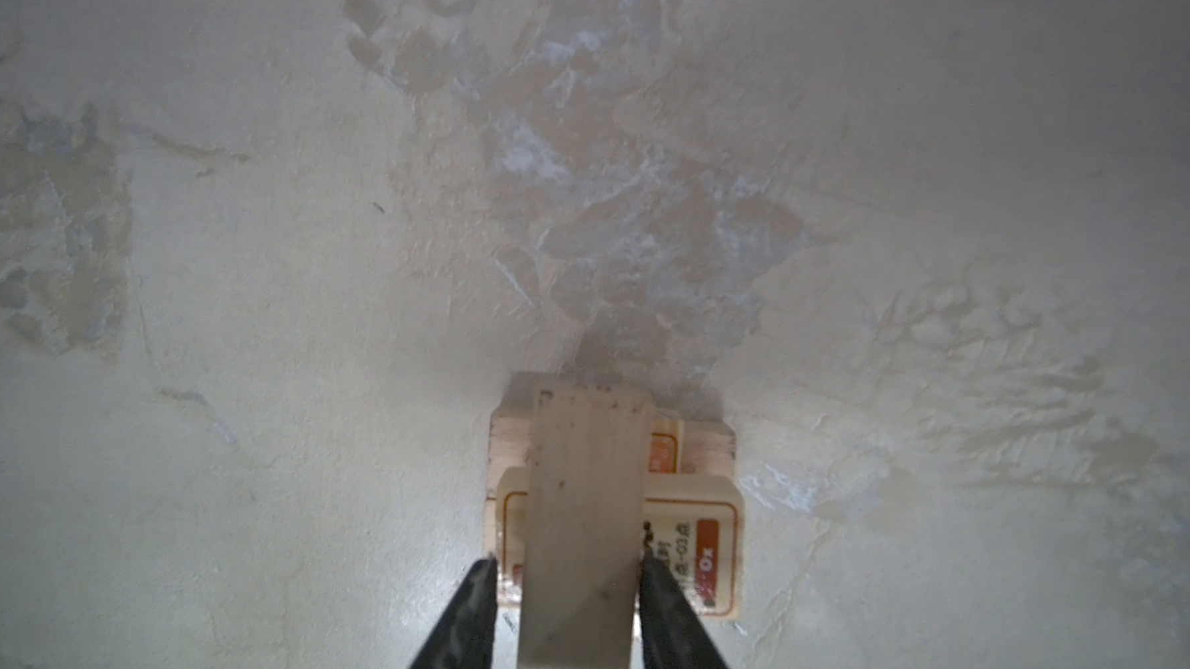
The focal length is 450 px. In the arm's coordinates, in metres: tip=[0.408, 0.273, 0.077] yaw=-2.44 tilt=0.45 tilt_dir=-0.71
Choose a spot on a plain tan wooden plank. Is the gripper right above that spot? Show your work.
Plain tan wooden plank: pixel (583, 483)
Where the gripper would land: (564, 592)
Error right in the picture ≈ 0.005 m
Error up in the picture ≈ 0.022 m
Picture right, in the arm's axes = (cos(yaw), sin(yaw)) = (cos(-2.44), sin(-2.44)) = (-0.764, -0.645)
Picture up, in the arm's axes = (-sin(yaw), cos(yaw)) = (0.645, -0.764)
Move = error right × picture right + error up × picture up = 0.005 × (-0.764, -0.645) + 0.022 × (0.645, -0.764) = (0.010, -0.020) m
New position = tip + move = (0.408, 0.273) + (0.010, -0.020) = (0.418, 0.253) m
Length of the move = √(0.010² + (-0.020)²) = 0.022 m
Lined up (within 0.02 m)? 0.022 ≥ 0.02, so no
